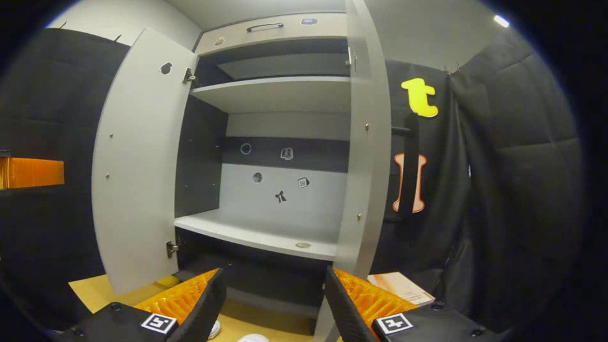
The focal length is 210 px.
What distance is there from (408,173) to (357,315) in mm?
930

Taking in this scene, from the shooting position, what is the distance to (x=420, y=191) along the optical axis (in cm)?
86.5

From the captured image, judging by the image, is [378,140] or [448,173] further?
[448,173]

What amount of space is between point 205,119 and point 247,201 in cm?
36.8

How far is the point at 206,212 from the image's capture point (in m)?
0.649

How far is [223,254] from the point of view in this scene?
657mm

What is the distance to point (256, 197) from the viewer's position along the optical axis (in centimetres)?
72.4

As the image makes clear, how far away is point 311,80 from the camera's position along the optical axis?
45.1 cm

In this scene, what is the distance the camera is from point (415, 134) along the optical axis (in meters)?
0.891

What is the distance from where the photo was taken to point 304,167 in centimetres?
70.6

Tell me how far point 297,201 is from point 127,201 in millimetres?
529

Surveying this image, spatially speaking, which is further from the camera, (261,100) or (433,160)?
(433,160)

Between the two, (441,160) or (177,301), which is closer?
(177,301)

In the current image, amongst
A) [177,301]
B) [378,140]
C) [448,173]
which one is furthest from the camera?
[448,173]

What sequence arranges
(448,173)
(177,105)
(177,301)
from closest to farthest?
(177,301)
(177,105)
(448,173)

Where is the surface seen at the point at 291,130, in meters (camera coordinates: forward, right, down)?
(0.723, -0.041, -0.166)

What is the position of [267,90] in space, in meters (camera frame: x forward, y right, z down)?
(0.521, -0.094, -0.255)

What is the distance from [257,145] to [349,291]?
0.690 metres

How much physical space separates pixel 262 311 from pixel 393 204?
2.410 ft

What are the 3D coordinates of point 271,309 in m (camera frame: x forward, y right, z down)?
(0.382, -0.067, 0.374)

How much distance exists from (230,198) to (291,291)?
0.447m

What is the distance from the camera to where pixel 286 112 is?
0.729m

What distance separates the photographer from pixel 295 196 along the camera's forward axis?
70.3cm
